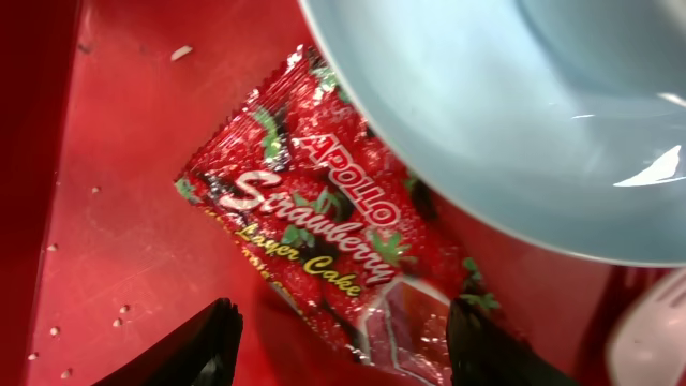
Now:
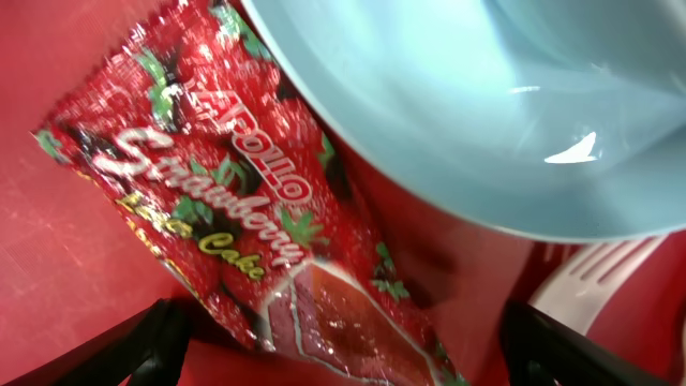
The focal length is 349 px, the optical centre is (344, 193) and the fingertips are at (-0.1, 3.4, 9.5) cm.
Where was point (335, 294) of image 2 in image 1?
[425, 310]
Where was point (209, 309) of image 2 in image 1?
[312, 325]
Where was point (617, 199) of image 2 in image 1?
out of view
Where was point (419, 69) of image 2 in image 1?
[483, 105]
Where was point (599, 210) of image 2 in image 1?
[680, 233]
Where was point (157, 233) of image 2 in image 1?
[268, 258]
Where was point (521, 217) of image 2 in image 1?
[599, 242]
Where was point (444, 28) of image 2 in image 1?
[500, 68]
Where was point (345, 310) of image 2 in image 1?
[435, 325]
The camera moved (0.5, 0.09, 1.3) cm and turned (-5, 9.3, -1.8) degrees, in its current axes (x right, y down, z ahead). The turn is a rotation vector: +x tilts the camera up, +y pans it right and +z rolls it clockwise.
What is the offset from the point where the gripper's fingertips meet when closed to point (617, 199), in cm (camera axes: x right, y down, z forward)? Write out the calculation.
Same point in image 1: out of view, so can't triangulate
Estimated depth ≈ 9.4 cm
Right of the camera ≈ 7.5 cm
Down from the camera ≈ 0.2 cm
Offset = (right, down, depth) − fingertips = (7.5, 0.2, 9.4) − (-0.1, 3.4, 9.5) = (7.6, -3.2, -0.1) cm
Is that point where the fingertips would close? no
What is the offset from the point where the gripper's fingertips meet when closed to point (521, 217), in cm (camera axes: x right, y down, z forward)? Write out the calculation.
Same point in image 1: (599, 242)
Lens distortion: small
Corrected for the turn = (599, 242) rotated by (5, -9.3, 1.8) degrees = (518, 214)
Shift in x = 518 − 521 = -3 px, too small to triangulate
Estimated depth ≈ 9.1 cm
Right of the camera = (x − centre x) × depth ÷ focal length = (521 − 344) × 9.1 ÷ 349 = 4.6 cm
Down from the camera = (y − centre y) × depth ÷ focal length = (217 − 193) × 9.1 ÷ 349 = 0.6 cm
Offset = (right, down, depth) − fingertips = (4.6, 0.6, 9.1) − (-0.1, 3.4, 9.5) = (4.7, -2.8, -0.4) cm
Is that point where the fingertips would close? no
